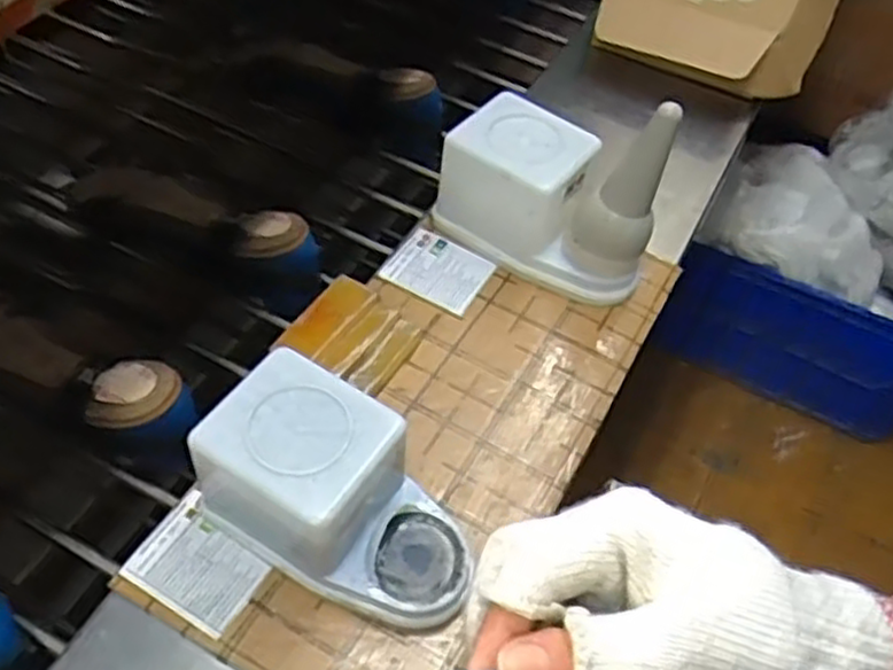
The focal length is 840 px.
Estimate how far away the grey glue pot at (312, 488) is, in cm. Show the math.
Opposite edges: (194, 426), (465, 602)
Real span ≈ 21.3 cm
Span in pixels = sqrt((465 - 194)^2 + (602 - 426)^2) = 323 px
Distance = focal length * real span / span in pixels = 840 * 21.3 / 323 = 55.4 cm
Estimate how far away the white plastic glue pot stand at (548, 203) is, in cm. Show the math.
Opposite edges: (441, 158), (653, 213)
Real span ≈ 18.8 cm
Span in pixels = sqrt((653 - 441)^2 + (213 - 158)^2) = 219 px
Distance = focal length * real span / span in pixels = 840 * 18.8 / 219 = 72.1 cm
